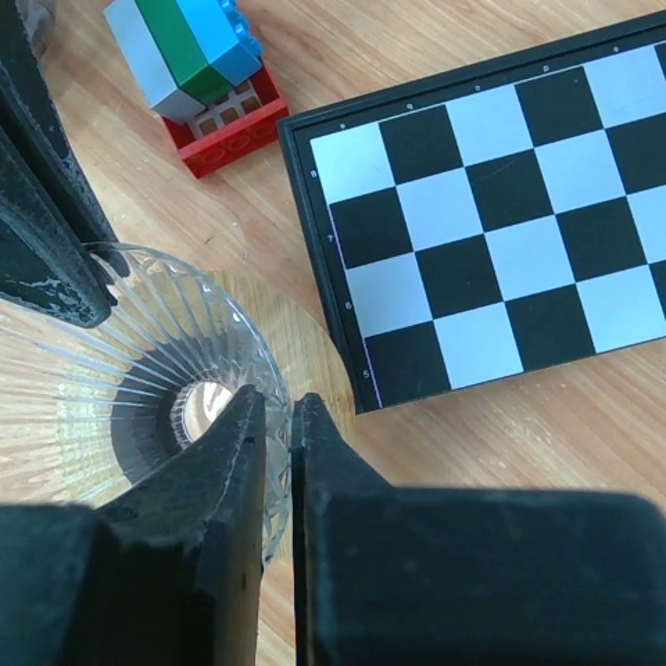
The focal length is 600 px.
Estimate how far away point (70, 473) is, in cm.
17.4
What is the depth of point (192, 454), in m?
0.099
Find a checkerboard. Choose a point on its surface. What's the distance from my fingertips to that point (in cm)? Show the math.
Where the fingertips would meet: pixel (280, 401), depth ≈ 14.9 cm
Checkerboard: pixel (598, 197), depth ≈ 28.6 cm
Ahead = object depth - fingertip depth = 28.6 - 14.9 = 13.7 cm
Right of the fingertips ≈ 14.8 cm
Down from the fingertips ≈ -8.2 cm
Total distance = √(ahead² + right² + down²) = √(13.7² + 14.8² + (-8.2)²) = 21.8 cm
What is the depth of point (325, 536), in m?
0.034
